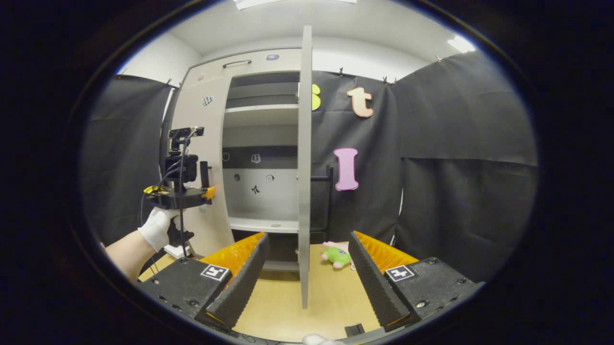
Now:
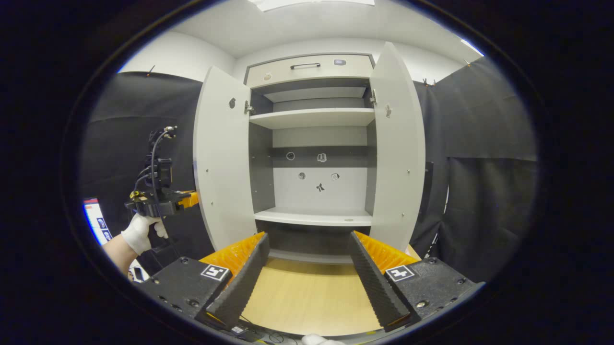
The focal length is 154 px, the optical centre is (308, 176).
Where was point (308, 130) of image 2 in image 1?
[243, 129]
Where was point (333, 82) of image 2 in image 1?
[262, 78]
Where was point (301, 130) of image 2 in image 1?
[236, 129]
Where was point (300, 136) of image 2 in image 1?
[234, 136]
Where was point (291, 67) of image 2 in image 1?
[224, 65]
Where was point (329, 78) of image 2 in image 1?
[260, 75]
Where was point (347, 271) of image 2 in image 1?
[288, 277]
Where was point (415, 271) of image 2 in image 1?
on the gripper
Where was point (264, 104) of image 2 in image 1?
hidden
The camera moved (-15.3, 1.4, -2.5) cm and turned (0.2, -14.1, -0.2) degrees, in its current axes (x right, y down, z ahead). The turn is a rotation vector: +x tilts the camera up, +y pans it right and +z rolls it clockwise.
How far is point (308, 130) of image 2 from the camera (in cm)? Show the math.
Match in image 1: (243, 129)
Lens distortion: too large to triangulate
Depth by eye ≈ 80.2 cm
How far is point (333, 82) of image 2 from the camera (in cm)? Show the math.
Match in image 1: (262, 78)
Lens distortion: too large to triangulate
Depth by eye ≈ 49.4 cm
